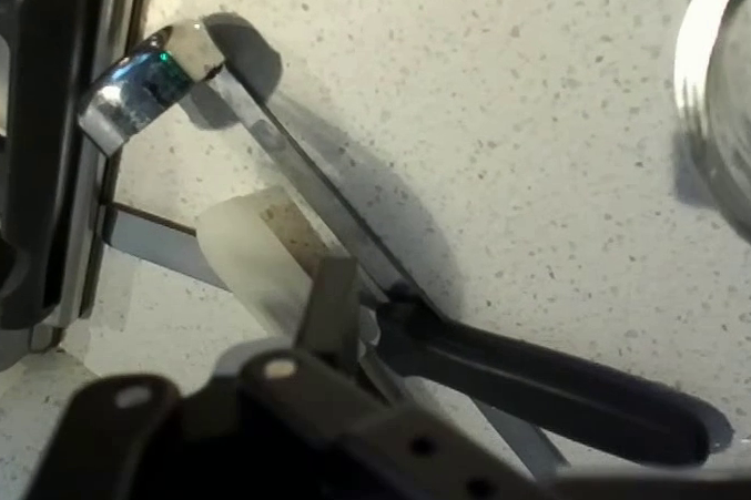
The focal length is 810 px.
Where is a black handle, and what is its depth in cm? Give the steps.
Pixel: (594, 404)
Edges: (380, 331), (709, 444)
Size in the image = √((709 − 380)² + (444 − 331)²) = 348 px
True size ≈ 13.1 cm
Depth = focal length × true size / size in the image = 810 × 13.1 / 348 = 30.5 cm
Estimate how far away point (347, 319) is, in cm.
13.3
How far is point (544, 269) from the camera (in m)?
0.301
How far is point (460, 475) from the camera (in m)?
0.087
